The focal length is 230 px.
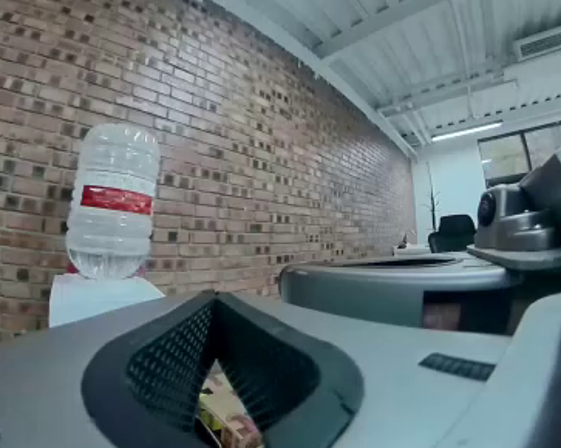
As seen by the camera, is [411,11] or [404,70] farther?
[404,70]

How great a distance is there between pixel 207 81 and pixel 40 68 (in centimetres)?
83.8

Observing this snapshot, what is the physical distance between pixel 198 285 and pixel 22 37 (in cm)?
133.8

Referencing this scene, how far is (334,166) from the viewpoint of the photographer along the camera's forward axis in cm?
195.8

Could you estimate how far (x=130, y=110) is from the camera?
2.497 feet

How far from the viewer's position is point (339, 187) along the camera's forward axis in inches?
77.61

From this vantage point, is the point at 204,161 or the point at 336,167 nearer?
the point at 204,161

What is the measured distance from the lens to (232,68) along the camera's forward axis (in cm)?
120.9

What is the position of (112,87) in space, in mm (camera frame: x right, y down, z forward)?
(-694, -558, 692)

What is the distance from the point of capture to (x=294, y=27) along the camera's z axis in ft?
5.353

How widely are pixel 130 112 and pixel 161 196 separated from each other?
39.9 centimetres

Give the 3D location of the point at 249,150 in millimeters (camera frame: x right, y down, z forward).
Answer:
(-165, -409, 1256)

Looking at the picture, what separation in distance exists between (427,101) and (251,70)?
2547mm

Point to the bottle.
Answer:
(112,200)

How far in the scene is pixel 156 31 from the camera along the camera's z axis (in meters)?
0.832

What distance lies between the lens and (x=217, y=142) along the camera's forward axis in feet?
3.583

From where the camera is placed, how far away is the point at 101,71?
2.132 ft

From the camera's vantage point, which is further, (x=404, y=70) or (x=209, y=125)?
(x=404, y=70)
